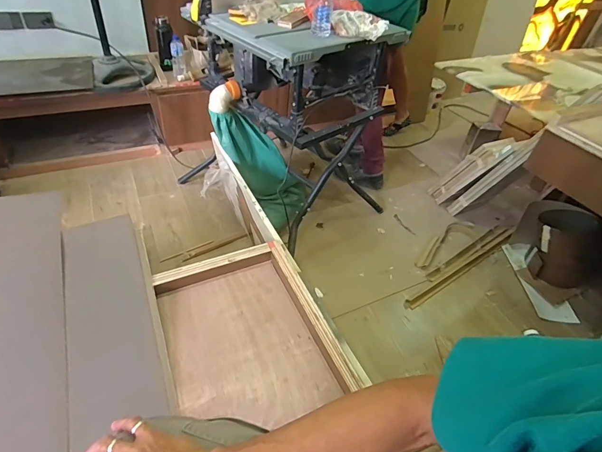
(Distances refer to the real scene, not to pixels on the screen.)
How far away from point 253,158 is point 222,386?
92.0 centimetres

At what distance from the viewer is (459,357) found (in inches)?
14.07

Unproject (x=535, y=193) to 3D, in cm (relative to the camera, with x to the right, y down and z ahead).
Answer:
(133.8, -19.1, 205.6)

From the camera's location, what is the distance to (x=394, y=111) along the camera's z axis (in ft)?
8.725

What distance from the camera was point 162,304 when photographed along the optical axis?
3.187 feet

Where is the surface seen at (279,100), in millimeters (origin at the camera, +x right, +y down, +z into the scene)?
(-132, -757, 2108)

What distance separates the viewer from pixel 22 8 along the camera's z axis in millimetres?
1692

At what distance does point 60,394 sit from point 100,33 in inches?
66.58

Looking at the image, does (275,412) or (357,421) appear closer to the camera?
(357,421)

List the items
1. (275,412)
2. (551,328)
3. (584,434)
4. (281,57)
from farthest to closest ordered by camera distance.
(551,328) > (281,57) > (275,412) > (584,434)

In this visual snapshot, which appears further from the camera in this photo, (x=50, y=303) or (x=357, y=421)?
(x=50, y=303)

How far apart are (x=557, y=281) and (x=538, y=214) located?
0.310 meters

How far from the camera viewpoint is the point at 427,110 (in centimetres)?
268.6

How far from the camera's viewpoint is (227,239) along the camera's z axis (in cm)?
168.0

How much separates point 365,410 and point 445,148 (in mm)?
2306

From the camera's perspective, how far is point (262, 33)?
3.652 ft

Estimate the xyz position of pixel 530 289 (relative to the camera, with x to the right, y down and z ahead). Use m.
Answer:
(1.008, 0.275, 1.612)

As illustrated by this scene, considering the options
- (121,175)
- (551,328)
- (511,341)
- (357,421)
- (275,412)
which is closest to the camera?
(511,341)

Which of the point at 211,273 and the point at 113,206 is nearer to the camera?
the point at 211,273

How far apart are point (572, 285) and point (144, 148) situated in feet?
7.444

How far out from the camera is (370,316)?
1.448 metres

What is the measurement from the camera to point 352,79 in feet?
4.494

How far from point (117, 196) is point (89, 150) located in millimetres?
400
